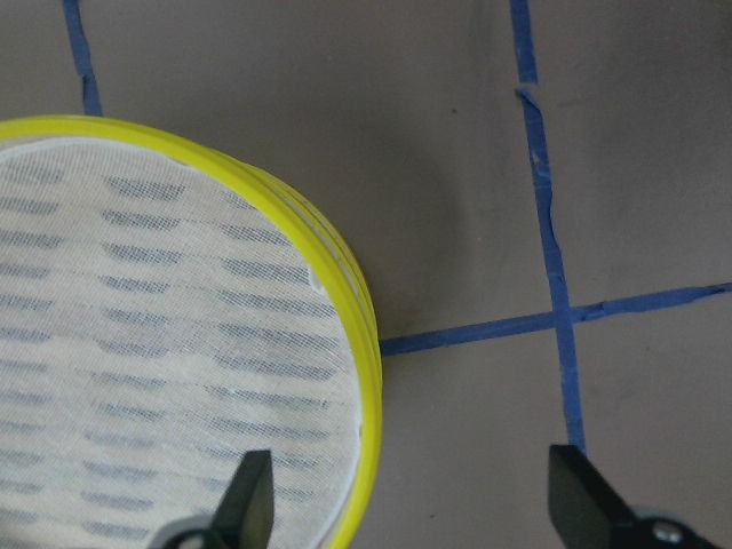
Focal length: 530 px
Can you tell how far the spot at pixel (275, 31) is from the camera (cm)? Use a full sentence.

From the lens, the spot at pixel (275, 31) is about 29.4 cm away.

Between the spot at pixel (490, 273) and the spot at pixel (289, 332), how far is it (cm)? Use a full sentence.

The segment joining the spot at pixel (289, 332) and the spot at pixel (490, 273) has a length of 13.6 cm.

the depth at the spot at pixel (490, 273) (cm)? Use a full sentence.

The camera sees the spot at pixel (490, 273) at a depth of 30.8 cm.

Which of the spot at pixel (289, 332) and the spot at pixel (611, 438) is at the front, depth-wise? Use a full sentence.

Comparing the spot at pixel (289, 332) and the spot at pixel (611, 438), the smaller distance from the camera belongs to the spot at pixel (289, 332).

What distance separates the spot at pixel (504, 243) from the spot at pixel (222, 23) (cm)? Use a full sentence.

Going straight from the spot at pixel (504, 243) to the spot at pixel (222, 23) covers 20.0 cm.

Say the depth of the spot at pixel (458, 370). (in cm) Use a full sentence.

The spot at pixel (458, 370) appears at a camera distance of 31.6 cm.

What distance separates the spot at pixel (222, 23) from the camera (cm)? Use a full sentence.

From the viewpoint of this photo, the spot at pixel (222, 23) is 29.4 cm away.

